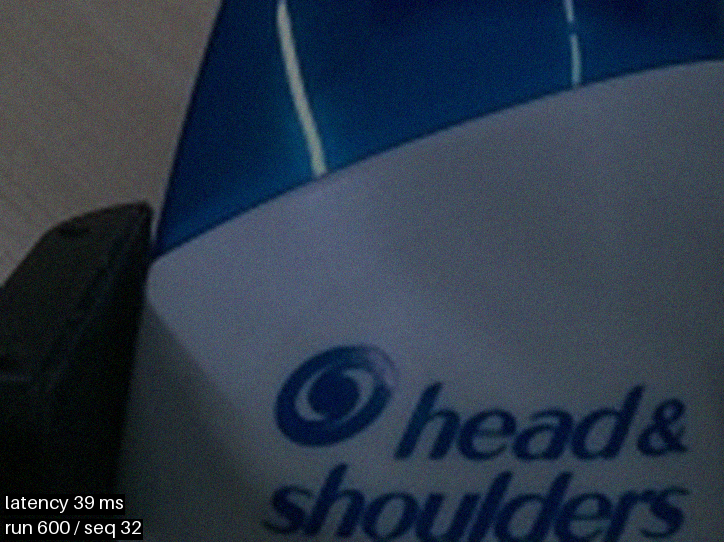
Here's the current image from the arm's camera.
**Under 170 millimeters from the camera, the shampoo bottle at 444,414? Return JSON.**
{"result": true}

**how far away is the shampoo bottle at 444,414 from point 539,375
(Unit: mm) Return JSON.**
{"result_mm": 8}

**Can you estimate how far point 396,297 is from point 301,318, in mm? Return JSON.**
{"result_mm": 8}

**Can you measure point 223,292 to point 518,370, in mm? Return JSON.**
{"result_mm": 25}

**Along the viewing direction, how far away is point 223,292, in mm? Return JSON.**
{"result_mm": 80}

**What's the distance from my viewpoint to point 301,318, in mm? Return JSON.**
{"result_mm": 77}

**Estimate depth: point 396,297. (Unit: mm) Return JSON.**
{"result_mm": 76}

